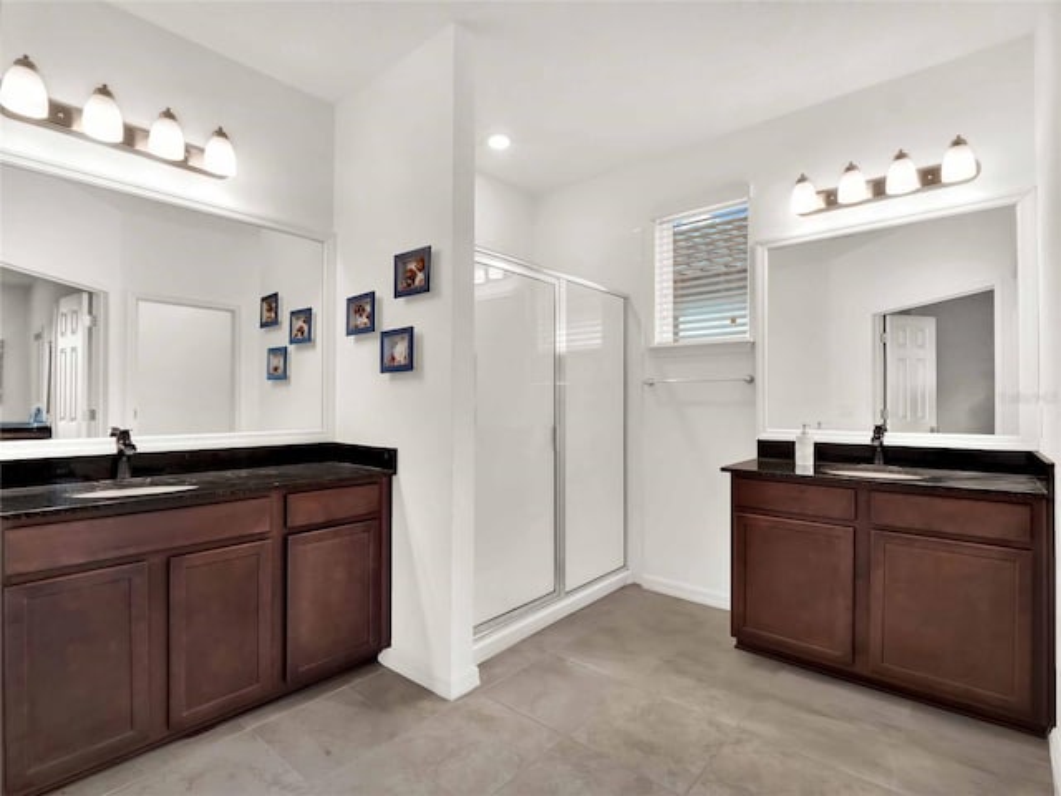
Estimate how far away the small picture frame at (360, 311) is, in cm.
269.5
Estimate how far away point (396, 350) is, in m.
2.510
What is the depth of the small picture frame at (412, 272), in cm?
244.1
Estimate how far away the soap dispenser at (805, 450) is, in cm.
267.0
